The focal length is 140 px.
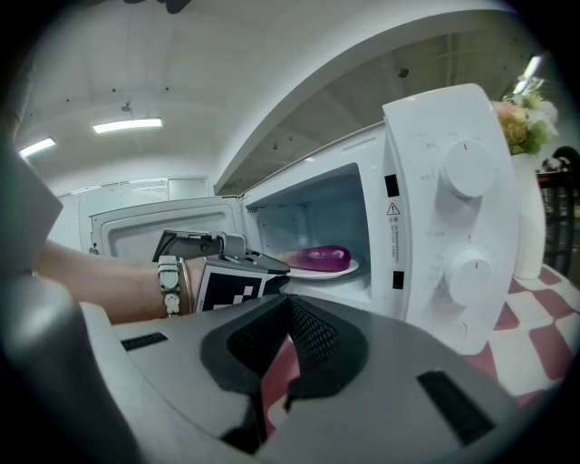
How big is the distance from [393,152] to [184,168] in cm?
371.0

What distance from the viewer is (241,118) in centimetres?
172.9

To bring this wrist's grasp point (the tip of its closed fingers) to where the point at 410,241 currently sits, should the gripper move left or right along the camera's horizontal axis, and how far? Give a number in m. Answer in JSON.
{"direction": "right", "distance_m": 0.110}

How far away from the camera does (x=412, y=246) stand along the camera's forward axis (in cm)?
9.3

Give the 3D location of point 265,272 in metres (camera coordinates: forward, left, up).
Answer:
(0.113, 0.023, -0.036)

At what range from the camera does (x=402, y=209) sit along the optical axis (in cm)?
11.3

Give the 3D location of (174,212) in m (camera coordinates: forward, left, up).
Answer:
(0.233, 0.243, 0.036)

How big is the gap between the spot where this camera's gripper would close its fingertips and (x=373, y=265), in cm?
10.9

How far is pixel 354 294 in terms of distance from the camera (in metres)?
0.176

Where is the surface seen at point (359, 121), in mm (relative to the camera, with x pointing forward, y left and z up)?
(2753, -1718, 2756)

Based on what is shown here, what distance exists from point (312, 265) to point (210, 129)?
3.881 meters

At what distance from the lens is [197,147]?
2.593 meters

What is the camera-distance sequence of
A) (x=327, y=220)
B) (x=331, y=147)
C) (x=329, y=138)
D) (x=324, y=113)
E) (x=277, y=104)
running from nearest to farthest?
(x=331, y=147)
(x=327, y=220)
(x=277, y=104)
(x=324, y=113)
(x=329, y=138)

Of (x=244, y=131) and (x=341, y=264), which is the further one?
(x=244, y=131)

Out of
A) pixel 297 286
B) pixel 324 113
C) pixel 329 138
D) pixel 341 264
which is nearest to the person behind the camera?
pixel 341 264

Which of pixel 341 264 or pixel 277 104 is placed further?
pixel 277 104

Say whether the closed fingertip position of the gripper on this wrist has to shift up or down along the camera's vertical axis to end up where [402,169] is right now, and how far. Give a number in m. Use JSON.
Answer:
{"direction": "up", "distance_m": 0.104}

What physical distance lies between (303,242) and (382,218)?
37.4cm

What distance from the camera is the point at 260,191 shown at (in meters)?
0.279

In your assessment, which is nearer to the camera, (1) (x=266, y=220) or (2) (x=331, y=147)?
(2) (x=331, y=147)

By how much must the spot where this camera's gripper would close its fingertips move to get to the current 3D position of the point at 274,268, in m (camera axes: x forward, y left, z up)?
(0.086, 0.019, -0.003)

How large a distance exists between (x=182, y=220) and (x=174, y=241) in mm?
143

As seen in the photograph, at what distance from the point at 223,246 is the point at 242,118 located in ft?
8.040

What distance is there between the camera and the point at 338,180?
0.659 ft

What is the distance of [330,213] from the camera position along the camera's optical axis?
0.456 meters

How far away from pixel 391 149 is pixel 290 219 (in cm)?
37.6

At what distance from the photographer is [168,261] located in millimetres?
96
